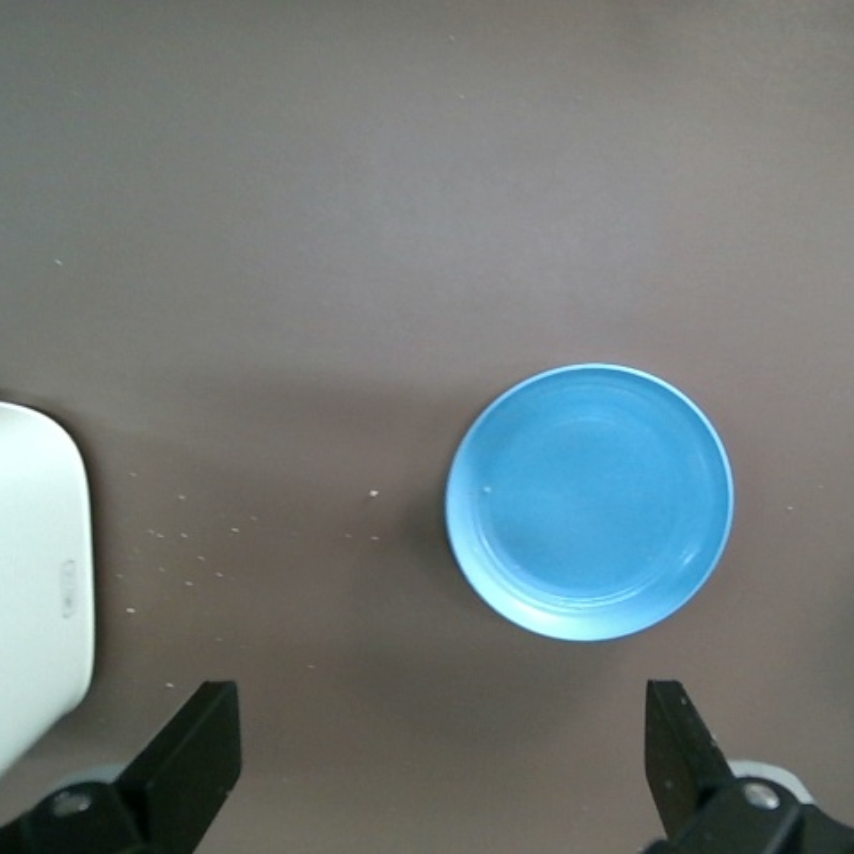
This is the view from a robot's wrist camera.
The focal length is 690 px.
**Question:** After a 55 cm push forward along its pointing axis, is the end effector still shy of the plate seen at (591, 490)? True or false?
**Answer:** false

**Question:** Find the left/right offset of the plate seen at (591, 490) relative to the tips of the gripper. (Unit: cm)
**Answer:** 8.4 cm right, more or less.

